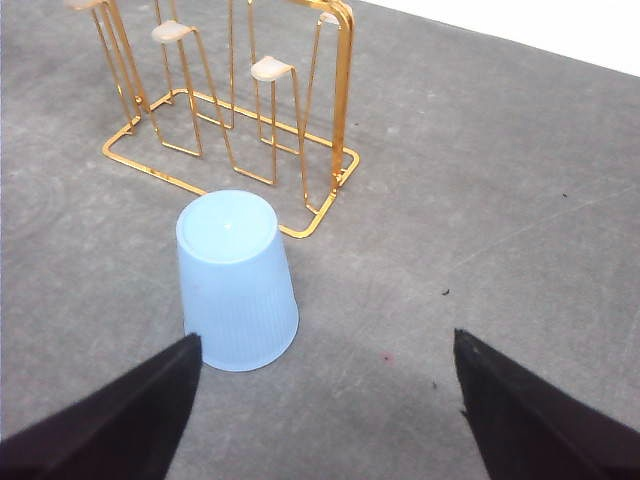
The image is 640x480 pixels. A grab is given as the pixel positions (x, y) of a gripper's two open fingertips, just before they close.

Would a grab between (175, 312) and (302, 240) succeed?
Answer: Yes

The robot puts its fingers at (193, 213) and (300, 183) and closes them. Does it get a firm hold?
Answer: No

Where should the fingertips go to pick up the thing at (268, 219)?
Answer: [[163, 280], [300, 256]]

